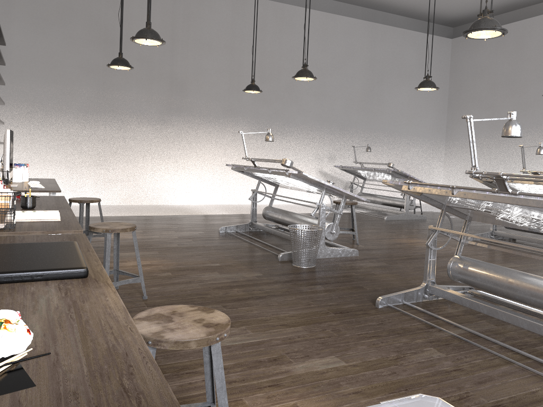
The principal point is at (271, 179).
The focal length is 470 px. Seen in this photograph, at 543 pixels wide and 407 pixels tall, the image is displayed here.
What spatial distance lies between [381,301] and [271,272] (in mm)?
1161

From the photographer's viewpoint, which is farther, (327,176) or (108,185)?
(327,176)

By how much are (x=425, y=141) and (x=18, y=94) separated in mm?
9304

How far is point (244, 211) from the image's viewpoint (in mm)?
8808

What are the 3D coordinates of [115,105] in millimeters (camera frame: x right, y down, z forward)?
(-2891, -1361, 8722)

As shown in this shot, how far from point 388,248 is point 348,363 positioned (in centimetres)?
339

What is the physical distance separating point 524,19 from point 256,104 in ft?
20.8

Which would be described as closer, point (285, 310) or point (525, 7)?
point (285, 310)

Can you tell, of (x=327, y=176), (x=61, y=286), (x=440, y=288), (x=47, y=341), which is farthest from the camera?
(x=327, y=176)

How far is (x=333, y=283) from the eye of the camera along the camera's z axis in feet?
13.0

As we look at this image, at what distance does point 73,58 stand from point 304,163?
5139 millimetres

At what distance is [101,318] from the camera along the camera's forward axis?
107 centimetres

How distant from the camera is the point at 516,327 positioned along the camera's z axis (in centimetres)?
309

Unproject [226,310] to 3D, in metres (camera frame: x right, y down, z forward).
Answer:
(-0.30, 0.88, 3.15)

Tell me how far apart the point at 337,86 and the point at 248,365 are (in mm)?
9225

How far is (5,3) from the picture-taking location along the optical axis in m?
7.83

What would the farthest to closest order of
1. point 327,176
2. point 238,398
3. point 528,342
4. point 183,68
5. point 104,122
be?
1. point 327,176
2. point 183,68
3. point 104,122
4. point 528,342
5. point 238,398

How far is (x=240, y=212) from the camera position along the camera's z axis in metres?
8.54

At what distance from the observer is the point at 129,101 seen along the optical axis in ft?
29.0

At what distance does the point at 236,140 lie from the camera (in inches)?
387

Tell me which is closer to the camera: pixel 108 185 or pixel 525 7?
pixel 108 185

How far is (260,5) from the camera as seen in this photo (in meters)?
9.89

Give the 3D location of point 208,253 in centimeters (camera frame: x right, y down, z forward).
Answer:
(-66, 78, 492)
